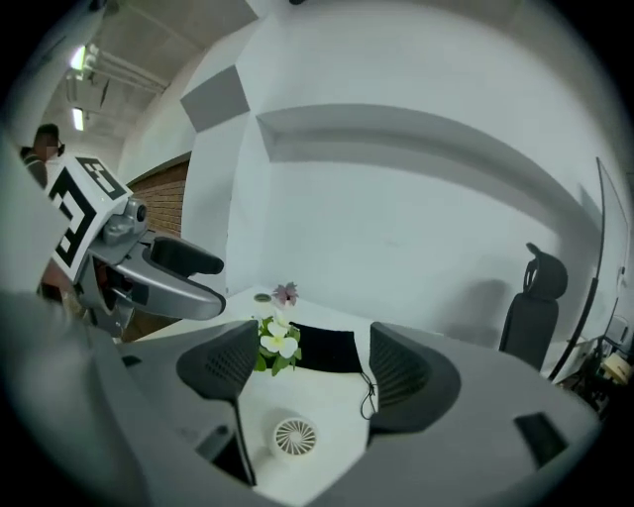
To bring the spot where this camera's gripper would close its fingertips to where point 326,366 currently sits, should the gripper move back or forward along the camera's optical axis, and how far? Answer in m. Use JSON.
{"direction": "forward", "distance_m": 0.181}

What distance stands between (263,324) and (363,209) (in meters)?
0.501

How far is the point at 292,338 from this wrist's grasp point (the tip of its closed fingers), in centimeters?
13.0

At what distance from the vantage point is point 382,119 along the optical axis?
39.9 cm

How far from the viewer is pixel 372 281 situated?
1.859 ft

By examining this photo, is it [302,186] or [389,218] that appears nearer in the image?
[389,218]

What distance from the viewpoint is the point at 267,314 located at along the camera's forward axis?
44.7 centimetres

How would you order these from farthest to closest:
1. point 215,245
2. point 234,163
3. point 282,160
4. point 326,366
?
point 282,160 > point 215,245 > point 234,163 > point 326,366

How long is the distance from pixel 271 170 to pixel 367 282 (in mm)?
650

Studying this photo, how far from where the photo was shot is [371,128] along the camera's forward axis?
18.44 inches

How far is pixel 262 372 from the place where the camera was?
0.243 metres

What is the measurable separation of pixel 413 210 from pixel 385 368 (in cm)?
57.5

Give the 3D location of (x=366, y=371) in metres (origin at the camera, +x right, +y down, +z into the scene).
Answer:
(0.113, 0.283, 0.282)

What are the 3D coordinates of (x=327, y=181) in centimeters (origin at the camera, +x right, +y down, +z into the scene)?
(4.1, -27.7, 56.9)

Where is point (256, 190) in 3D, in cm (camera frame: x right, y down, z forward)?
(-26.5, -25.9, 59.5)

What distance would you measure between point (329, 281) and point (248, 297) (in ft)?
1.079

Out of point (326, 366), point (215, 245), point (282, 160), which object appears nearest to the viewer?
point (326, 366)

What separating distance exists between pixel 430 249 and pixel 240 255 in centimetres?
76.0

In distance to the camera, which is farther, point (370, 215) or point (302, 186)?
point (302, 186)

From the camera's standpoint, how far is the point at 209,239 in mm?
544

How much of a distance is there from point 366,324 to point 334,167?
60.4 cm

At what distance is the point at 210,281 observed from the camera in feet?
1.866

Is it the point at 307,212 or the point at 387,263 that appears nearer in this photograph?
the point at 387,263

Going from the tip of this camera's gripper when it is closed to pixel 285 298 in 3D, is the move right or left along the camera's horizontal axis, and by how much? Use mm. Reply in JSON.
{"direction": "left", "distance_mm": 95}

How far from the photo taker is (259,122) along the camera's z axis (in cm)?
48.6

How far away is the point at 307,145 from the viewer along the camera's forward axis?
0.570 metres

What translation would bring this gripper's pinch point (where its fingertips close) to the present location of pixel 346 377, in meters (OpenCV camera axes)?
(0.070, 0.225, 0.159)
